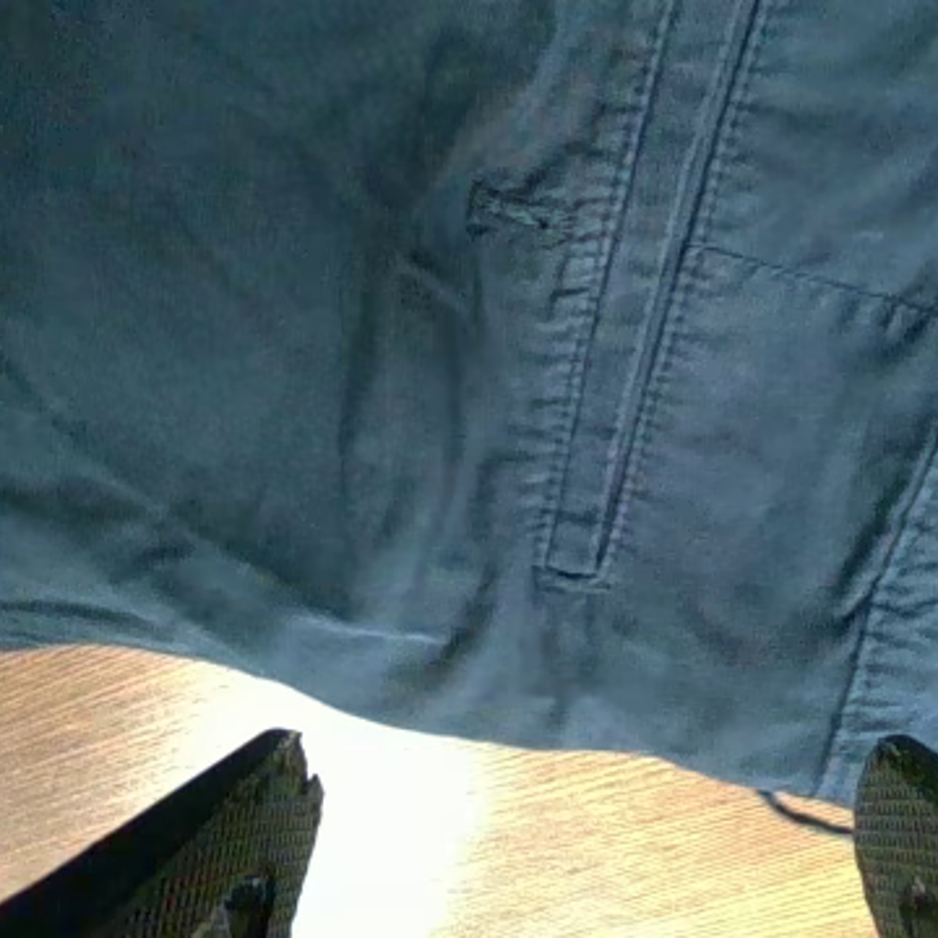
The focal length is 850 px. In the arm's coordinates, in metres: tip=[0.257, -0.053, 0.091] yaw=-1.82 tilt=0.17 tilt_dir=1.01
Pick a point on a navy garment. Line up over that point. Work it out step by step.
Navy garment: pixel (571, 373)
Going straight down, the gripper lands at: (662, 455)
Error right in the picture ≈ -0.021 m
Error up in the picture ≈ 0.017 m
Picture right, in the arm's axes = (cos(yaw), sin(yaw)) = (cos(-1.82), sin(-1.82)) = (-0.247, -0.969)
Picture up, in the arm's axes = (-sin(yaw), cos(yaw)) = (0.969, -0.247)
Move = error right × picture right + error up × picture up = -0.021 × (-0.247, -0.969) + 0.017 × (0.969, -0.247) = (0.022, 0.016) m
New position = tip + move = (0.257, -0.053) + (0.022, 0.016) = (0.279, -0.037) m
Distance to move = √(0.022² + 0.016²) = 0.027 m
Lined up before the move (within 0.02 m)? 0.027 ≥ 0.02, so no
